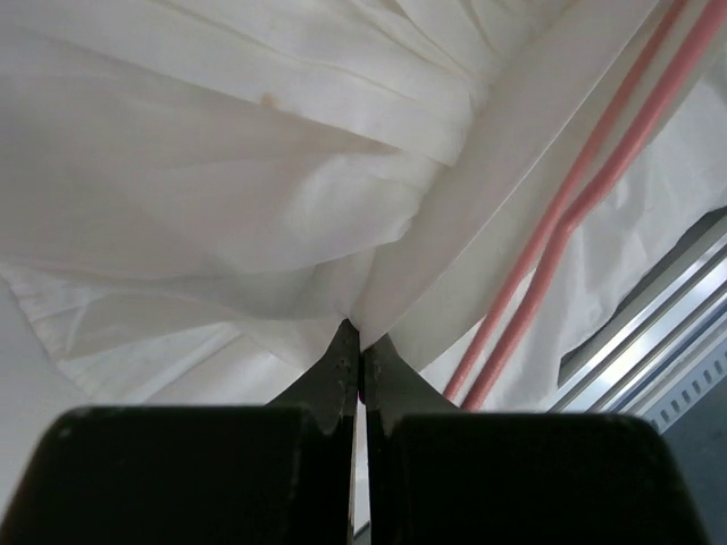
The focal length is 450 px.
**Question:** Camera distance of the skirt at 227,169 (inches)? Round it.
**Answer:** 7

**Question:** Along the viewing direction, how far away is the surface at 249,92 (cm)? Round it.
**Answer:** 17

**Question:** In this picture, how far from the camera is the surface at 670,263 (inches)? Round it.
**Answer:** 11

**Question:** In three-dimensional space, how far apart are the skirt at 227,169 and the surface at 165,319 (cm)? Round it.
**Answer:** 7

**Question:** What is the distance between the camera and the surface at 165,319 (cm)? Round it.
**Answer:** 19

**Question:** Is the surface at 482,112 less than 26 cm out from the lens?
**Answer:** yep

